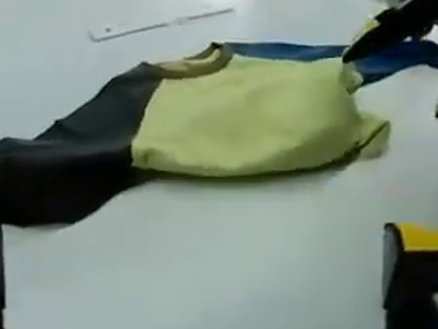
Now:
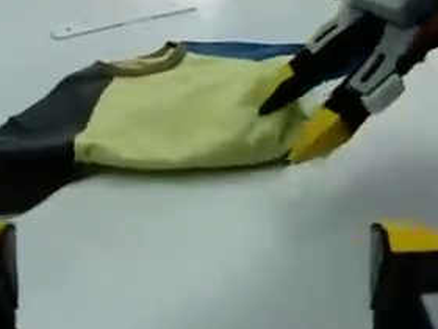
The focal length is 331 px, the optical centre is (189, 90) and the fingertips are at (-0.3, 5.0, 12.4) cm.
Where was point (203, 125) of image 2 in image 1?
[260, 129]
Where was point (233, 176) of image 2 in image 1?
[293, 181]
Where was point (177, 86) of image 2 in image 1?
[229, 89]
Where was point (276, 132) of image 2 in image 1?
[333, 135]
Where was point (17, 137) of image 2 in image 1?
[64, 141]
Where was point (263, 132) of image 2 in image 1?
[321, 135]
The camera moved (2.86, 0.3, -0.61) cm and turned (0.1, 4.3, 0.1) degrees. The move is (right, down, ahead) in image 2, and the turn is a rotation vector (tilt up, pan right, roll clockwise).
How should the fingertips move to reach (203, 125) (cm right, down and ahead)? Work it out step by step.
In image 1: (260, 129)
Lens distortion: small
Corrected for the turn = (260, 129) rotated by (-0.1, -4.3, -0.1) degrees = (234, 129)
Disparity in x = 234 − 203 = 31 px
Pixels from centre = 234 − 189 = 45 px
Depth = (focal length × move right − pixels from centre × move ahead) / disparity = (331 × 2.86 − 45 × (-0.61)) / 31 = (946.66 − (-27.45)) / 31 = 974.11 / 31 = 31.4 cm
Right of the camera = (x − centre x) × depth / focal length = (203 − 189) × 31.4 / 331 = 1.3 cm
Down from the camera = (y − centre y) × depth / focal length = (125 − 90) × 31.4 / 331 = 3.3 cm
Offset = (right, down, depth) − fingertips = (1.3, 3.3, 31.4) − (-0.3, 5.0, 12.4) = (1.6, -1.7, 19.0) cm
Between the fingers? no
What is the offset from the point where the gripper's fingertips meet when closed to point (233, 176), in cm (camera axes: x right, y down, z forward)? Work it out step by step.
In image 1: (293, 181)
Lens distortion: too large to triangulate
Depth ≈ 26.4 cm
Right of the camera ≈ 3.6 cm
Down from the camera ≈ 7.0 cm
Offset = (right, down, depth) − fingertips = (3.6, 7.0, 26.4) − (-0.3, 5.0, 12.4) = (3.9, 2.0, 14.0) cm
Between the fingers? no
